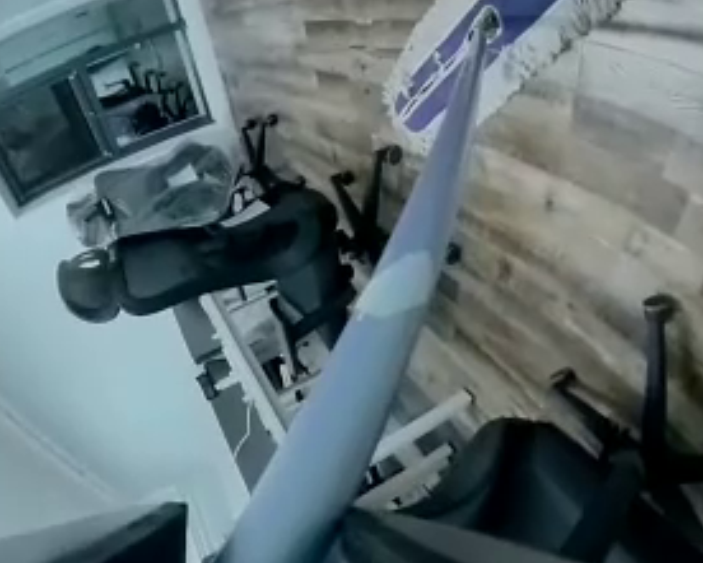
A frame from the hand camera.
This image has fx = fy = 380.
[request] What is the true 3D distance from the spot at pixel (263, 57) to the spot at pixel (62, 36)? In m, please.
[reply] ~1.792 m
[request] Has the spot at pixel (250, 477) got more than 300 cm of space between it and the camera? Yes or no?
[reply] No
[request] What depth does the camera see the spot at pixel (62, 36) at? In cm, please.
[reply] ~221.8 cm
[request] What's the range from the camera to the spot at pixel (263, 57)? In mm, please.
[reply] ~2042 mm
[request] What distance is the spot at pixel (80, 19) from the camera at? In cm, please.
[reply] ~224.4 cm
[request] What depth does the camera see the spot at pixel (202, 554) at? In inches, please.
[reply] ~154.6 in
